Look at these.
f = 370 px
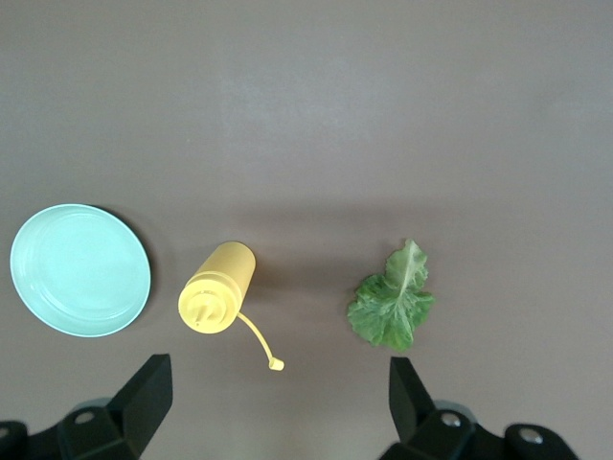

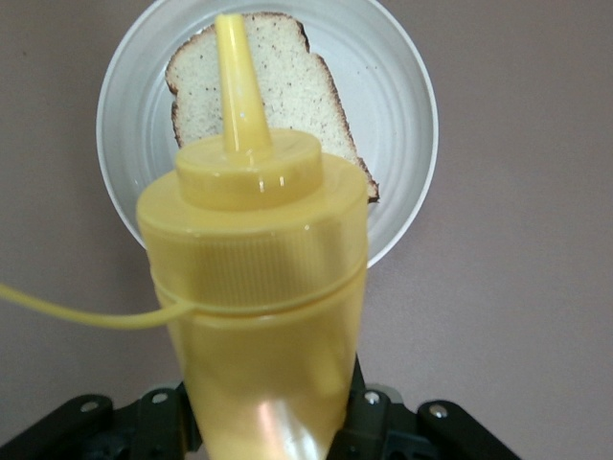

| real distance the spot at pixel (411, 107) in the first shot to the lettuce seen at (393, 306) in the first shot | 28.1 cm |
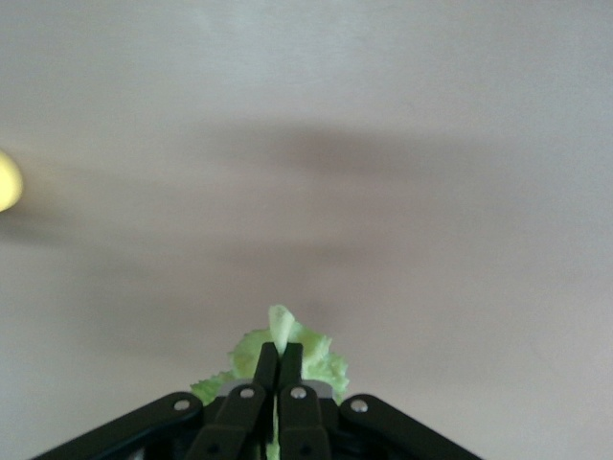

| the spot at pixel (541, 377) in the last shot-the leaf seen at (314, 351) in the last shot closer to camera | The leaf seen at (314, 351) in the last shot |
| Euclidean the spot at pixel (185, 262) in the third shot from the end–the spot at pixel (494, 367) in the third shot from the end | 50.8 cm |
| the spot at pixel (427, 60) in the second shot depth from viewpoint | 24.6 cm |
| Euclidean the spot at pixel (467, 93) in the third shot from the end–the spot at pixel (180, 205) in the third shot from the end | 42.7 cm |
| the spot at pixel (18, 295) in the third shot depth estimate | 37.8 cm |
